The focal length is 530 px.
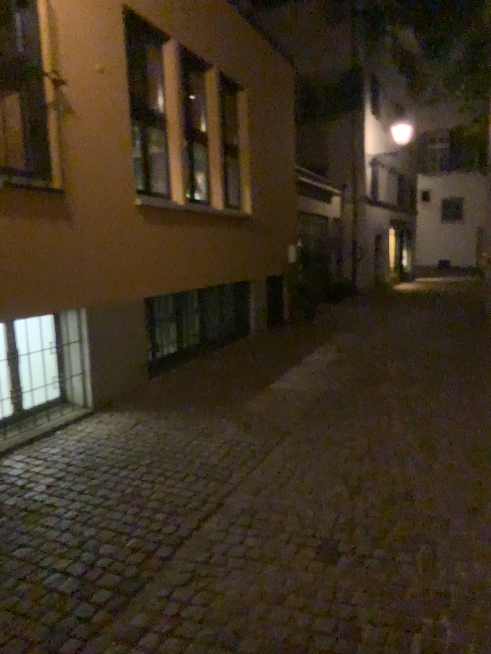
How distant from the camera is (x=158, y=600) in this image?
245 cm

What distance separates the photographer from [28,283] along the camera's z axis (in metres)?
4.41

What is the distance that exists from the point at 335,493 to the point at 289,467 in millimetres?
509

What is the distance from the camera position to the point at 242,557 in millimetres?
2734

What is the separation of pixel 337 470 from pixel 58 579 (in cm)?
193

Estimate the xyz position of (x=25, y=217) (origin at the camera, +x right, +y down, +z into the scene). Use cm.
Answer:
(-178, -83, 434)

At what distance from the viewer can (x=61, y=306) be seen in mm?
4797

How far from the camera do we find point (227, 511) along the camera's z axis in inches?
127

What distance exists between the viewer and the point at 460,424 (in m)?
4.45

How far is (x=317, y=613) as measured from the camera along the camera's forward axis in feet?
7.48

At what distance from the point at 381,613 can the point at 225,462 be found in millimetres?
1847

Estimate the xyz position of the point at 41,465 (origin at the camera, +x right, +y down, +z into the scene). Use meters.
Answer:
(-1.49, 1.07, 3.92)

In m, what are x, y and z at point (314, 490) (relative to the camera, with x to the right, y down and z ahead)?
(0.45, 1.10, 3.43)

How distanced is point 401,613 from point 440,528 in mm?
758

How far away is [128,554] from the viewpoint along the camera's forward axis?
282 centimetres

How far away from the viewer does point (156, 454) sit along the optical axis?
409 centimetres
